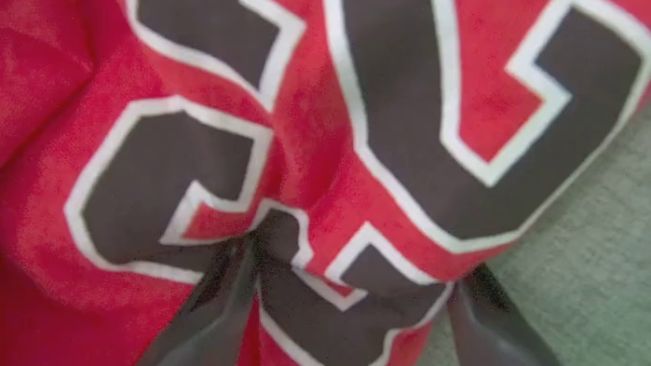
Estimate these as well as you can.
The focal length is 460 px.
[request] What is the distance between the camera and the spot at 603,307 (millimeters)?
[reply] The depth is 76 mm.
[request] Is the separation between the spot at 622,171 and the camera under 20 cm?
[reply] Yes.
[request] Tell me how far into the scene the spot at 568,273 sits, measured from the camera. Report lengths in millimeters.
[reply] 77 mm or so.
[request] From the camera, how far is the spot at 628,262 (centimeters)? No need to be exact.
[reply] The camera is 7 cm from the spot at 628,262.
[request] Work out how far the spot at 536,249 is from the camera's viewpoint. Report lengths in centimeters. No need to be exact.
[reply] The depth is 8 cm.
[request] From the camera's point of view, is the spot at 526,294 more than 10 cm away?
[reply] No.
